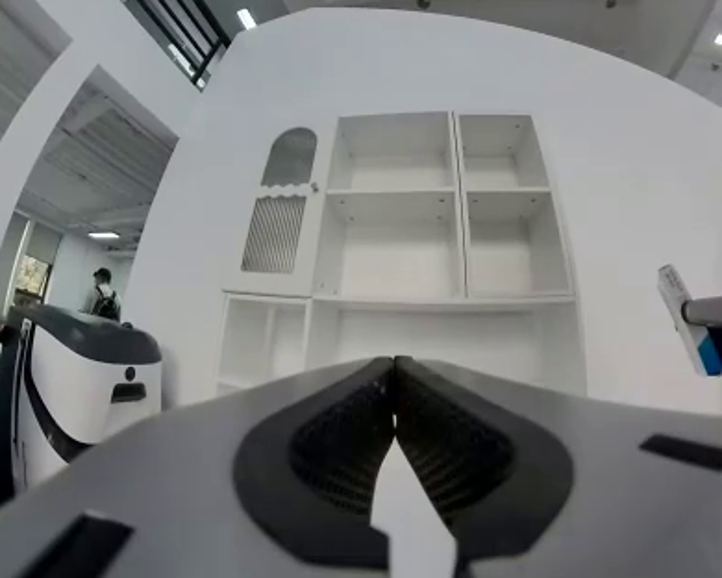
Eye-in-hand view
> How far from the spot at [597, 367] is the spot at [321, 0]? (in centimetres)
599.1 cm
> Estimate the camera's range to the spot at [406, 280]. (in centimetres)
96.3 cm
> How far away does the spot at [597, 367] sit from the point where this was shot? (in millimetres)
763 mm
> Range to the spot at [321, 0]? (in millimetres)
3253 mm
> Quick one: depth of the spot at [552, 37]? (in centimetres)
98.0 cm
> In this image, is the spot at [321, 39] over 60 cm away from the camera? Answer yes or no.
Yes
